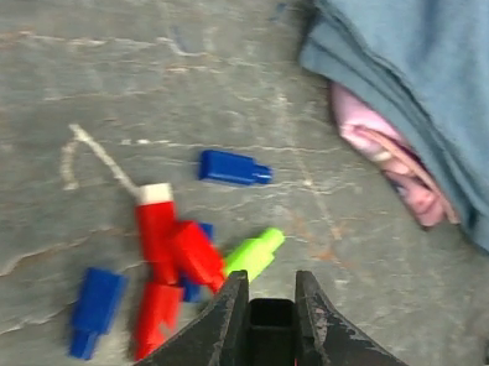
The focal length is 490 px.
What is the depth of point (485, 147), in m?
0.28
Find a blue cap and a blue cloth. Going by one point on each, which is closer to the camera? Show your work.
Blue cap: at (103, 287), depth: about 17.7 cm
Blue cloth: at (441, 25), depth: about 25.1 cm
Compare the depths: 17.7 < 25.1
Closer: blue cap
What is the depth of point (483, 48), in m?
0.26
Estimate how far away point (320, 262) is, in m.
0.25
